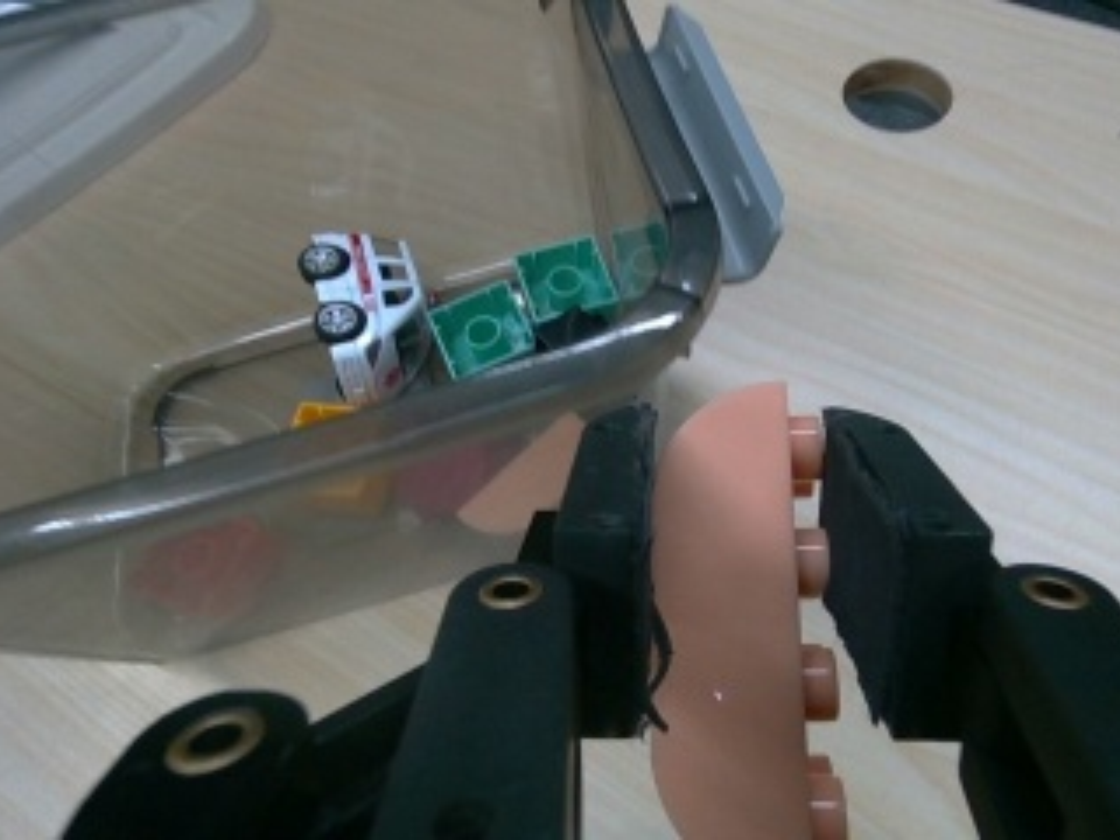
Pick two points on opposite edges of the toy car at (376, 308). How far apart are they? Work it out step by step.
Real size ≈ 3.8 cm
Opposite edges: (315, 329), (421, 293)
Size in the image = sqrt((421 - 315)^2 + (329 - 293)^2) = 112 px
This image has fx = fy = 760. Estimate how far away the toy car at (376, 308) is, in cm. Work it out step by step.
Depth = focal length * real size / size in the image = 760 * 3.8 / 112 = 25.8 cm
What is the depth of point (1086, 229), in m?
0.309
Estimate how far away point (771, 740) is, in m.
0.086
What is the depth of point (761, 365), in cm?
29.0
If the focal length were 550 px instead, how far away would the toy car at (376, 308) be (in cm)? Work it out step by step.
Depth = focal length * real size / size in the image = 550 * 3.8 / 112 = 18.7 cm
